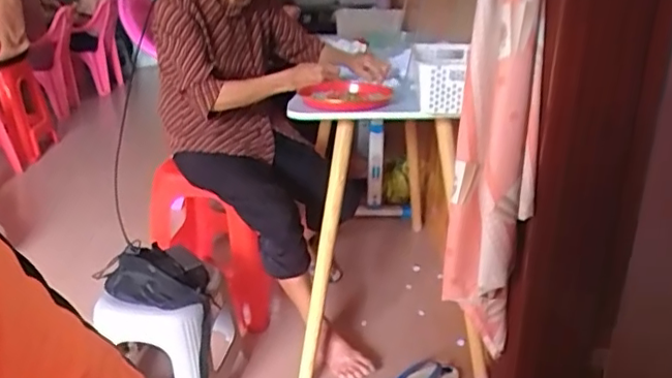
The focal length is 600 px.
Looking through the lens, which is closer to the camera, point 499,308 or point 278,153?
point 499,308

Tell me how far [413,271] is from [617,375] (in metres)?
0.828

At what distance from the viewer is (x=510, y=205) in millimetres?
1218

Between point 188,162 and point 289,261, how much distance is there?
36.5cm

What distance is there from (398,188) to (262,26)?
3.647 feet

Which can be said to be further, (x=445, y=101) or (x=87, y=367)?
(x=445, y=101)

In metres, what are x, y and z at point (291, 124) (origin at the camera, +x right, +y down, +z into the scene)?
(-0.122, -0.176, 1.625)

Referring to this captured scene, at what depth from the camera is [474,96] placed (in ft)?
4.146

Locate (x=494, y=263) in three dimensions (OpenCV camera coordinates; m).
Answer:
(0.324, 0.153, 1.218)

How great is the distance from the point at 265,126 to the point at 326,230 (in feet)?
1.148

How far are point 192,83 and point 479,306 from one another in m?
0.878

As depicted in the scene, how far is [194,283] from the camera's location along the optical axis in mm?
1340

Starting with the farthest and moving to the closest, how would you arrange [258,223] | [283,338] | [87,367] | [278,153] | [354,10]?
[354,10]
[283,338]
[278,153]
[258,223]
[87,367]

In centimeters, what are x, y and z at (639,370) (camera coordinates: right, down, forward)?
(68.3, 40.9, 134.5)

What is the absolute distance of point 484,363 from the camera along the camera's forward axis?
1.554 m

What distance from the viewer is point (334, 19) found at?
2.571m

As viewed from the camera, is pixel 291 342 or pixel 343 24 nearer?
pixel 291 342

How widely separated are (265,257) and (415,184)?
108.0cm

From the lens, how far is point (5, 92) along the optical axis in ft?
8.519

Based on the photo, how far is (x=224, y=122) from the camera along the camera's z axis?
159.8 cm

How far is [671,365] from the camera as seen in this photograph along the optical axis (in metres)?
1.292

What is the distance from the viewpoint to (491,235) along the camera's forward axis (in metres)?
1.213

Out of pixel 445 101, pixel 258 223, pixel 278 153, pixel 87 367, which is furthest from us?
pixel 278 153
